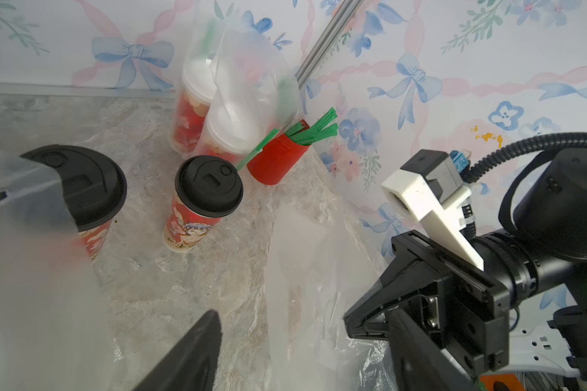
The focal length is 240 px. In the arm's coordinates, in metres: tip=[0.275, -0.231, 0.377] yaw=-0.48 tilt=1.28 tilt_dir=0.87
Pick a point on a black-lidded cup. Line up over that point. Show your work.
Black-lidded cup: pixel (94, 181)
Where the gripper would land: (147, 386)
Offset right in the picture ≈ -0.130 m
Offset up in the picture ≈ 0.134 m
Picture right, in the arm's axes = (cos(yaw), sin(yaw)) = (cos(-0.48), sin(-0.48)) = (0.887, -0.462)
Picture up, in the arm's axes = (-sin(yaw), cos(yaw)) = (0.462, 0.887)
Move = offset right × picture right + offset up × picture up = -0.130 × (0.887, -0.462) + 0.134 × (0.462, 0.887) = (-0.053, 0.179) m
Target = tip + move = (0.275, -0.231) + (-0.053, 0.179) = (0.222, -0.052) m
Length of the move = √((-0.053)² + 0.179²) = 0.187 m
Lined up before the move (within 0.02 m)? 0.187 ≥ 0.02, so no
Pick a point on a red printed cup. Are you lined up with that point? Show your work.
Red printed cup: pixel (209, 190)
Where the gripper would land: (147, 386)
Offset right in the picture ≈ -0.027 m, after correcting for the viewing angle (in raw pixels, the point is right of the landing spot)
Offset up in the picture ≈ 0.172 m
Picture right, in the arm's axes = (cos(yaw), sin(yaw)) = (cos(-0.48), sin(-0.48)) = (0.887, -0.462)
Picture up, in the arm's axes = (-sin(yaw), cos(yaw)) = (0.462, 0.887)
Move = offset right × picture right + offset up × picture up = -0.027 × (0.887, -0.462) + 0.172 × (0.462, 0.887) = (0.056, 0.165) m
Target = tip + move = (0.275, -0.231) + (0.056, 0.165) = (0.331, -0.066) m
Length of the move = √(0.056² + 0.165²) = 0.174 m
Lined up (within 0.02 m)? 0.174 ≥ 0.02, so no
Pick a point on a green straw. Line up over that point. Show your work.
Green straw: pixel (274, 132)
Where the gripper would land: (147, 386)
Offset right in the picture ≈ 0.028 m
Offset up in the picture ≈ 0.271 m
Picture right, in the arm's axes = (cos(yaw), sin(yaw)) = (cos(-0.48), sin(-0.48)) = (0.887, -0.462)
Picture up, in the arm's axes = (-sin(yaw), cos(yaw)) = (0.462, 0.887)
Move = offset right × picture right + offset up × picture up = 0.028 × (0.887, -0.462) + 0.271 × (0.462, 0.887) = (0.150, 0.227) m
Target = tip + move = (0.275, -0.231) + (0.150, 0.227) = (0.425, -0.004) m
Length of the move = √(0.150² + 0.227²) = 0.272 m
Lined up before the move (within 0.02 m)? 0.272 ≥ 0.02, so no
